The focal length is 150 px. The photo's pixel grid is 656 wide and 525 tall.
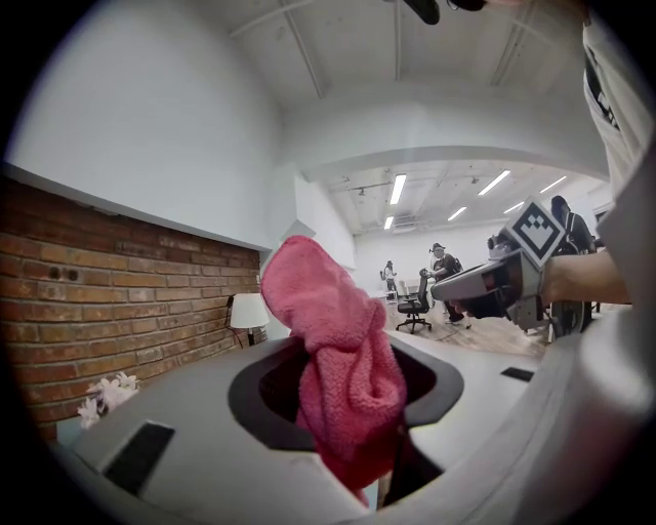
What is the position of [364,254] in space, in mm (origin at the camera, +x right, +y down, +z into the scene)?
(980, -135, 5362)

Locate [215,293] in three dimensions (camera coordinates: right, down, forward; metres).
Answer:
(-0.650, 0.190, 0.700)

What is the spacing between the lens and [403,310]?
8.568 ft

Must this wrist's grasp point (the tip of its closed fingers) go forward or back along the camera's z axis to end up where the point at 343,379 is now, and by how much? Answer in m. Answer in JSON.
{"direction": "back", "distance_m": 0.044}

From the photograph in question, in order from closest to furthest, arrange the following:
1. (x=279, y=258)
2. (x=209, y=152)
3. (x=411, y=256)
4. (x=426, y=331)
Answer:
(x=279, y=258)
(x=209, y=152)
(x=426, y=331)
(x=411, y=256)

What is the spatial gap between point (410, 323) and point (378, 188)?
2971mm

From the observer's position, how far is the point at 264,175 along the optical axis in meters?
1.043

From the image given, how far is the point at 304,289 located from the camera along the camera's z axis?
0.312ft

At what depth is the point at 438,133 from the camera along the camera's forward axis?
0.930 meters

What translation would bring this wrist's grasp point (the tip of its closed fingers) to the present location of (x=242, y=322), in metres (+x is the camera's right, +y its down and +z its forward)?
(-0.473, 0.263, 0.555)

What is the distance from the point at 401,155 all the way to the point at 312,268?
4.692 feet

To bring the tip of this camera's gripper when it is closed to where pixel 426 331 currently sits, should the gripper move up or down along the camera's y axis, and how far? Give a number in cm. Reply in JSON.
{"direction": "down", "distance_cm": 122.2}

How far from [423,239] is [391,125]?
465.7 cm

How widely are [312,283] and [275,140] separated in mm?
1658

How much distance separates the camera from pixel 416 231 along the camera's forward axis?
16.287 feet

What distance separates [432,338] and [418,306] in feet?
2.124

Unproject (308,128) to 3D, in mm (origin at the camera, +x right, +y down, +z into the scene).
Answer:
(-275, -1258, 1224)

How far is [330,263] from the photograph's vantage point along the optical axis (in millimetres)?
104

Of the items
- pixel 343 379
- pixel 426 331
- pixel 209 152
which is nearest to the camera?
pixel 343 379

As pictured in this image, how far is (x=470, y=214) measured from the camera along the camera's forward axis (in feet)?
15.090

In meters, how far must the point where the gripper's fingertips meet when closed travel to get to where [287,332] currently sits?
1.056

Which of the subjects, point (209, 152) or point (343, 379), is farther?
point (209, 152)

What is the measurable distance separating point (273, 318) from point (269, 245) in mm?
525

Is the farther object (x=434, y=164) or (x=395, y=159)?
(x=434, y=164)

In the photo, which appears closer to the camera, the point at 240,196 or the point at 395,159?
the point at 240,196

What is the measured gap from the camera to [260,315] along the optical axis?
2.432 feet

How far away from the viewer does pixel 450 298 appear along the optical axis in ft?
0.585
